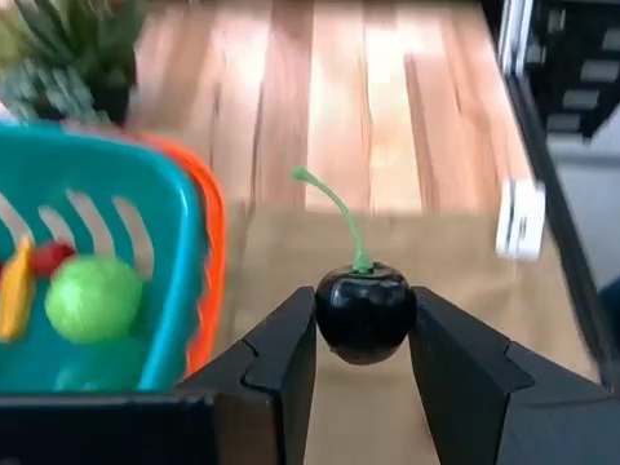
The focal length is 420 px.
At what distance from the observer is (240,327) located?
25.8cm

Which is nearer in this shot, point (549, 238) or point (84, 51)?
point (84, 51)

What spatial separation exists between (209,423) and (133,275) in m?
0.236

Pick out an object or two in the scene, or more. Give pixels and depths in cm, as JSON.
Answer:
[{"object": "basket", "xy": [180, 208], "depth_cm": 20.3}, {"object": "tan cloth mat", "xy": [457, 273], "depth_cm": 27.7}]

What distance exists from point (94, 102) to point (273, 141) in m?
0.128

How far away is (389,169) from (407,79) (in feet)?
0.367

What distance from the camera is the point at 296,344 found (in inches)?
2.88

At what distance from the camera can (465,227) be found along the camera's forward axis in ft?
0.966

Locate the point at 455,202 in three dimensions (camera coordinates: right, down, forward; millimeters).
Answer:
(109, -23, 310)

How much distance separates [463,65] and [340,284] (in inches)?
14.62

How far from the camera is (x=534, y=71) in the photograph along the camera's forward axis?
0.501 meters

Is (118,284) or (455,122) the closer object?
(118,284)

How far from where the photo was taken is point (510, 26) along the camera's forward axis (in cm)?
38.9

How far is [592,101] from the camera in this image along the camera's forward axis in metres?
0.528

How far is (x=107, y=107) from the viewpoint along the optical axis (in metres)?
0.304

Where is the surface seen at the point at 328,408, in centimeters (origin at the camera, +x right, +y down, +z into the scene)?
(1.1, 10.0, 23.5)

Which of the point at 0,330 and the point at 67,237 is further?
the point at 67,237

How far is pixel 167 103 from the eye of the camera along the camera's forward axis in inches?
14.29
